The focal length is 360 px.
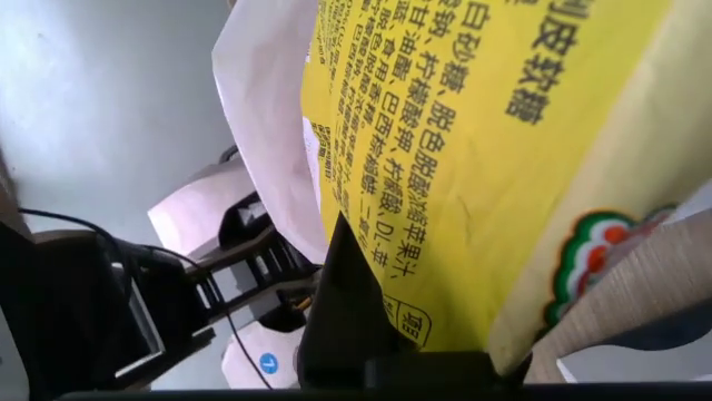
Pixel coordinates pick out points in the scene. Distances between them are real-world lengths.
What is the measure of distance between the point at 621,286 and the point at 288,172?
198 millimetres

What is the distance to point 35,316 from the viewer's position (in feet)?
0.866

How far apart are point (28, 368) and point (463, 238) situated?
1.054 feet

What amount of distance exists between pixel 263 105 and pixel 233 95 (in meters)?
0.015

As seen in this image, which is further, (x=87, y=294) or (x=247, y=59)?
(x=87, y=294)

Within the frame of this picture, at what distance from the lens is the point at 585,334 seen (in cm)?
20.8

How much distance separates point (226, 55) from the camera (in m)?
0.168

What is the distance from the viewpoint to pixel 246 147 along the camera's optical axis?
0.595 feet

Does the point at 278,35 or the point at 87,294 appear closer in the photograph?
the point at 278,35

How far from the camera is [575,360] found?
0.187 metres

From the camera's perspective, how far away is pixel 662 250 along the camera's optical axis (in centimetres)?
20.4

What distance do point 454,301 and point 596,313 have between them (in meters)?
0.197

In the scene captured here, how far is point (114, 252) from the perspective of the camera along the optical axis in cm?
36.6

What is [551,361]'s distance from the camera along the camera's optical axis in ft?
0.702

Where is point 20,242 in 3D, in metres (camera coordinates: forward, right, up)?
(0.276, -0.253, -0.033)

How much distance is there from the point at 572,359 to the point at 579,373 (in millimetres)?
13

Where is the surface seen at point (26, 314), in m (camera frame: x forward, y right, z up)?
(0.258, -0.233, -0.082)

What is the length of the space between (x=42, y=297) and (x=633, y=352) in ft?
1.251

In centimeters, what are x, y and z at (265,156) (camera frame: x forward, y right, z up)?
(18.3, -4.4, 2.1)

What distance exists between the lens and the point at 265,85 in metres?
0.181
